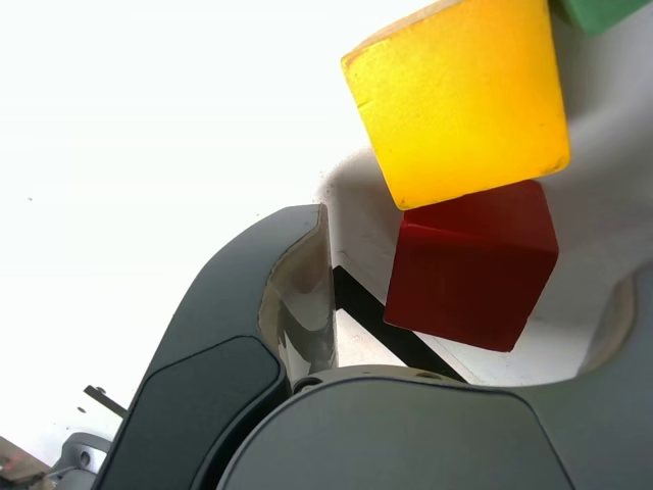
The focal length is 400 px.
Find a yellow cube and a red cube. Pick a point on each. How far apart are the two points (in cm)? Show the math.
Yellow cube: at (459, 97), depth ~ 8.3 cm
Red cube: at (471, 265), depth ~ 10.6 cm
Difference in the image plane ~ 3.8 cm
Depth difference = 10.6 - 8.3 = 2.3 cm
Straight-line distance = sqrt(difference in the image plane**2 + depth difference**2) = sqrt(3.8**2 + 2.3**2) = 4.4 cm
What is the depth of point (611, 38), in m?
0.10
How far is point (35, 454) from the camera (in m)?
0.50
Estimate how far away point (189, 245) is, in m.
0.19
